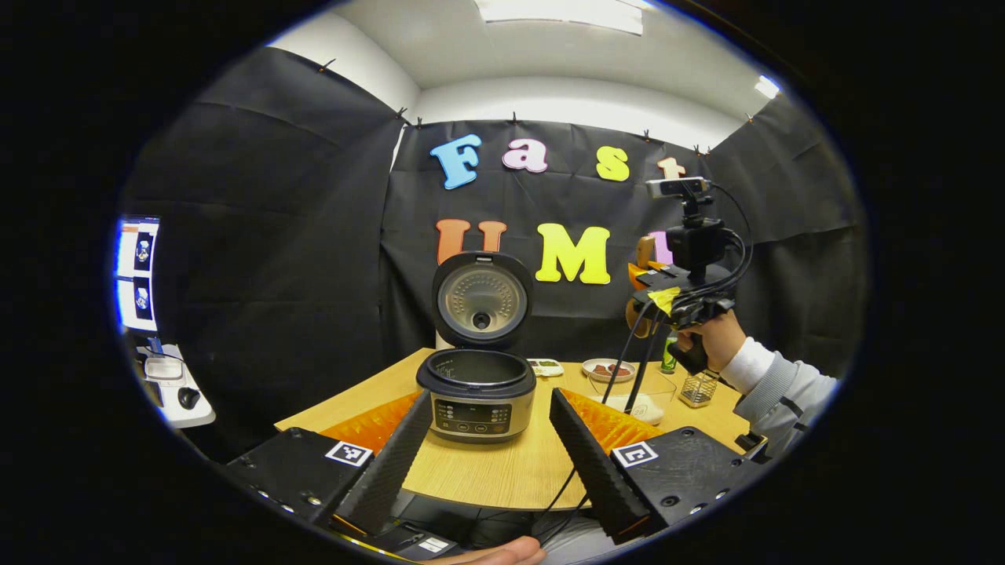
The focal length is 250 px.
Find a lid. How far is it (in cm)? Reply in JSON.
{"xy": [480, 279], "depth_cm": 56.0}
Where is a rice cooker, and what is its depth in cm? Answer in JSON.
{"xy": [476, 414], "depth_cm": 37.1}
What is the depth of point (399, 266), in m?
1.15
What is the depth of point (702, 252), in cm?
20.8
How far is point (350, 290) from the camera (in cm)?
98.4
